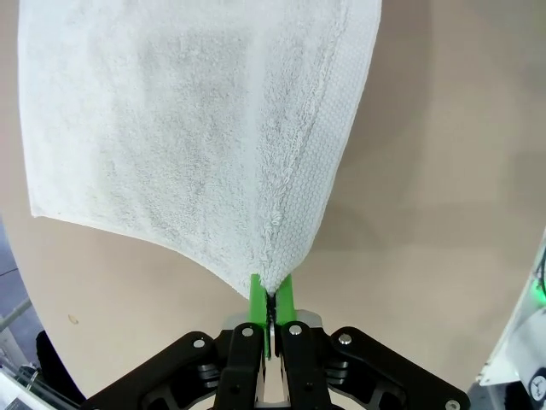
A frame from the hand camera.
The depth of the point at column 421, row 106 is 0.173 m.
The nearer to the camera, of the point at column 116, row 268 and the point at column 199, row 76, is the point at column 199, row 76.
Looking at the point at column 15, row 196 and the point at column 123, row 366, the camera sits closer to the point at column 15, row 196.
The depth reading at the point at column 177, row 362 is 0.090 m.
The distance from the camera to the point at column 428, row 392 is 0.072 m.
